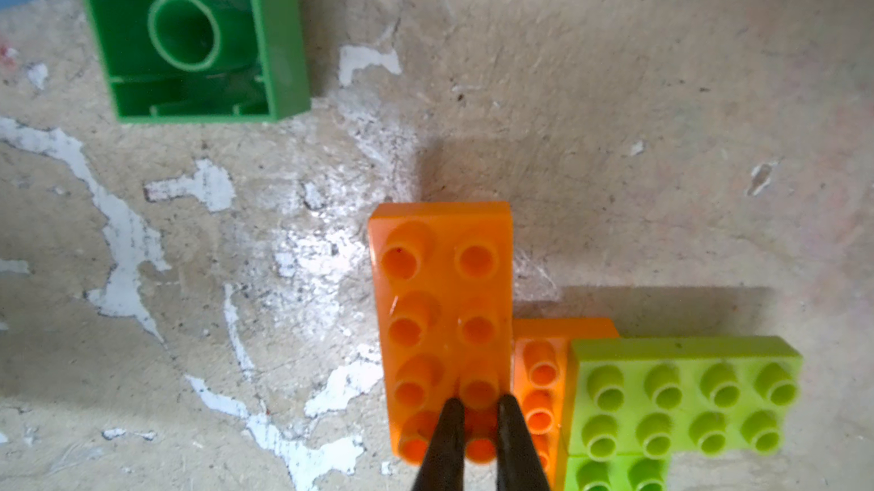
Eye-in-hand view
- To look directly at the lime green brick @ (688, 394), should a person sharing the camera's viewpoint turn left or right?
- Right
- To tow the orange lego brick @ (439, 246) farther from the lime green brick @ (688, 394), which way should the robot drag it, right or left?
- Left
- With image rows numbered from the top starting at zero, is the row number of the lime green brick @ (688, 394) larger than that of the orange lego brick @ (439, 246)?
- Yes
